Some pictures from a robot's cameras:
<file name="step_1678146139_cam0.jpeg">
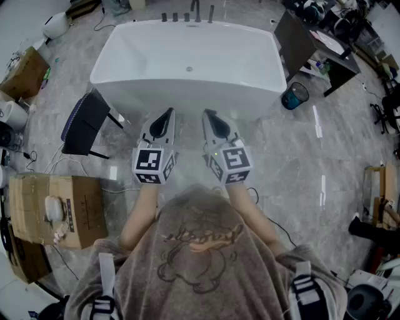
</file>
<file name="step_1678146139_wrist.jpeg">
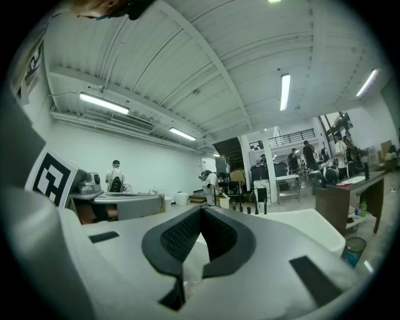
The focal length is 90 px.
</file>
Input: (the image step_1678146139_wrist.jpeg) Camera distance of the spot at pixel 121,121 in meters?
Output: 2.08
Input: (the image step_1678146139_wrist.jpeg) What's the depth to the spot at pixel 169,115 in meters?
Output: 2.36
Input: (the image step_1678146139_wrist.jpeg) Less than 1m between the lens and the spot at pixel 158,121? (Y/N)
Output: N
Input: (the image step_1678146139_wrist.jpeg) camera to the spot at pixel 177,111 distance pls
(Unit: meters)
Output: 2.41
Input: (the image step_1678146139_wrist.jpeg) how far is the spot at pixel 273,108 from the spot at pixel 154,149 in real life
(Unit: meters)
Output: 4.52
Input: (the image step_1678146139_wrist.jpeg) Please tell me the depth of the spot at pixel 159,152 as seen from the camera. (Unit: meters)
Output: 3.83
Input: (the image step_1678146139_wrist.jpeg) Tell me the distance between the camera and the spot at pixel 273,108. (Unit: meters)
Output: 2.31
